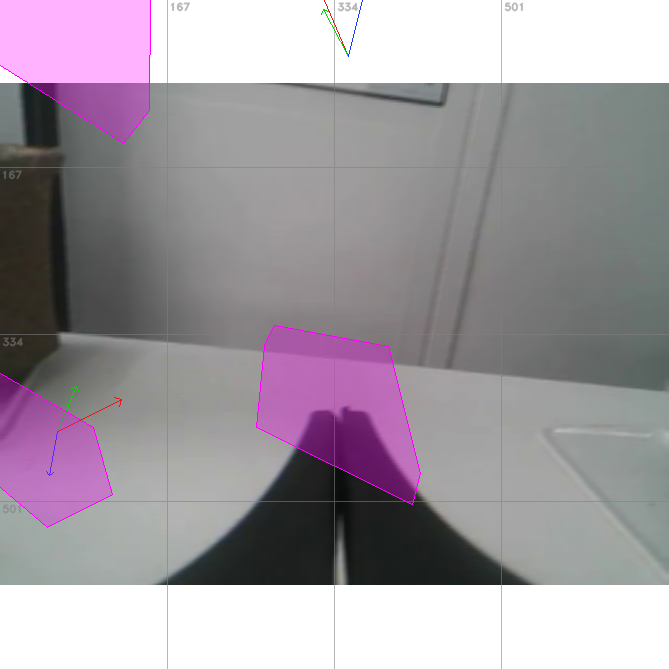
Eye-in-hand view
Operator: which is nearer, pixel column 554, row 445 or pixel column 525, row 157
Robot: Pixel column 554, row 445.
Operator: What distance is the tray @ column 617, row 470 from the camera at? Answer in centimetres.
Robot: 57.1 cm.
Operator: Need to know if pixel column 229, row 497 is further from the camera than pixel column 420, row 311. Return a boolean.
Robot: False
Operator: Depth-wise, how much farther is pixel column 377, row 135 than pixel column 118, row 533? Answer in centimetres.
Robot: 62.0 cm.
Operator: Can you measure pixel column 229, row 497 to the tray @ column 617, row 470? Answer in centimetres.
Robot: 42.0 cm.
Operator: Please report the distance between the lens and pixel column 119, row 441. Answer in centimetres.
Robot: 51.4 cm.
